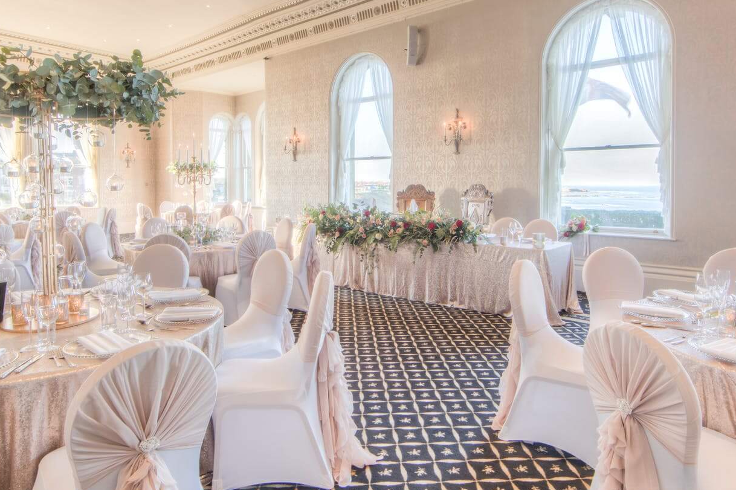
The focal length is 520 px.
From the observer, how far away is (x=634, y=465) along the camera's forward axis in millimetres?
1745

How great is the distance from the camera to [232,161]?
14.9m

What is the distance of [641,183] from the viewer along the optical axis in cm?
636

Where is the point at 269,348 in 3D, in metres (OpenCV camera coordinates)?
(-0.62, 0.63, 3.36)

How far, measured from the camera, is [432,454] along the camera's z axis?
309cm

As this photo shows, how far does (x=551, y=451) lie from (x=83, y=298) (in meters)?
2.76

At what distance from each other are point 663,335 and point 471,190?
510cm

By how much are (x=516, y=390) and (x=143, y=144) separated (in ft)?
44.2

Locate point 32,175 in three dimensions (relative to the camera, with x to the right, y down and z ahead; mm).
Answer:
(-1630, -346, 2517)

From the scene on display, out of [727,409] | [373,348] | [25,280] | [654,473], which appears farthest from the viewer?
[25,280]

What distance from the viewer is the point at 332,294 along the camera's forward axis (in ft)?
8.56

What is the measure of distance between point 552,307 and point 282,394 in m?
3.76

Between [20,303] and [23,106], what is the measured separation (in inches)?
37.7

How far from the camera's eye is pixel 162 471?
1576 mm

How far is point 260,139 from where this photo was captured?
47.4 ft

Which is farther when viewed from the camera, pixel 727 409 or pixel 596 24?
pixel 596 24

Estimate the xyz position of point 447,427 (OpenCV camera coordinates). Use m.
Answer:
(0.50, 1.12, 3.39)

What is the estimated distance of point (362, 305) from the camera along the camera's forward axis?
6415 mm

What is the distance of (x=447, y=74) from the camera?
7.79 metres

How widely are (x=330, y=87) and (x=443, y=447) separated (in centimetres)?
755

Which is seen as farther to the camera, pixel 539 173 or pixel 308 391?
pixel 539 173

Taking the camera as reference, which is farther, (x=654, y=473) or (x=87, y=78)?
(x=87, y=78)

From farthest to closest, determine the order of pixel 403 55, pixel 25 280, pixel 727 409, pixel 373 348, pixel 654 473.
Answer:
pixel 403 55 > pixel 25 280 > pixel 373 348 > pixel 727 409 > pixel 654 473
